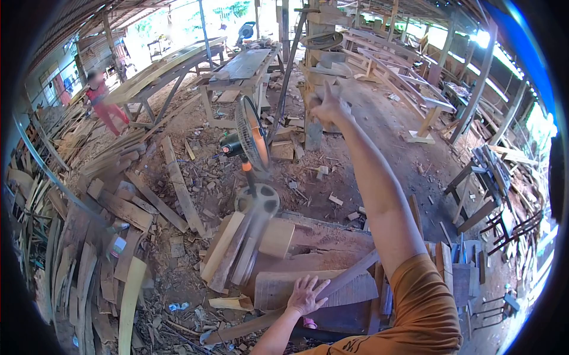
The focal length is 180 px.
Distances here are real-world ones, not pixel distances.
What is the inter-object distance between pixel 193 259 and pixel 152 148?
1.530 meters

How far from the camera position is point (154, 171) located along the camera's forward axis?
172.9cm

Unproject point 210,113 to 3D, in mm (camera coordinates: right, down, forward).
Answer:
(-890, -773, 1953)

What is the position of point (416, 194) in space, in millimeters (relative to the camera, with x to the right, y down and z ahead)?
(1409, 171, 1574)

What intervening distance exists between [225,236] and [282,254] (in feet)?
0.812

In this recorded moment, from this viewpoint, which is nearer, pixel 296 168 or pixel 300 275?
pixel 300 275

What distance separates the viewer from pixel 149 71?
2135 mm

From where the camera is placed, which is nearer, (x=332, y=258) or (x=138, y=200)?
(x=332, y=258)

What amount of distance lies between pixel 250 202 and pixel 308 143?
83.0cm

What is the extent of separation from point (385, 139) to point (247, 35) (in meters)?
2.585

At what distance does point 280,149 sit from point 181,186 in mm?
1060

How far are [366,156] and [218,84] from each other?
167.8 centimetres

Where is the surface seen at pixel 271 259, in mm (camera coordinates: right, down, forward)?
(-52, 326, 677)

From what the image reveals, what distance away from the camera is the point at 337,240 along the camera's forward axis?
2.363 feet

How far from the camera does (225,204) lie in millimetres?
1583

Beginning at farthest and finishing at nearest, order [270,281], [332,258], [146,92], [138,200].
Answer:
[146,92], [138,200], [332,258], [270,281]

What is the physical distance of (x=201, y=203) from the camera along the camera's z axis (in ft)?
5.260

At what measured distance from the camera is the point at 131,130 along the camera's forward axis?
218.2 cm

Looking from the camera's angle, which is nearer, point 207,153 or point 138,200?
point 138,200

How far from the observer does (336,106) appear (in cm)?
37.7

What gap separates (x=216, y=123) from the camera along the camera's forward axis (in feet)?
6.855

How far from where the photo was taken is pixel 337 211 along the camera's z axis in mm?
1485

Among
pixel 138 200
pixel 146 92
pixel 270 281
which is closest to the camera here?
pixel 270 281
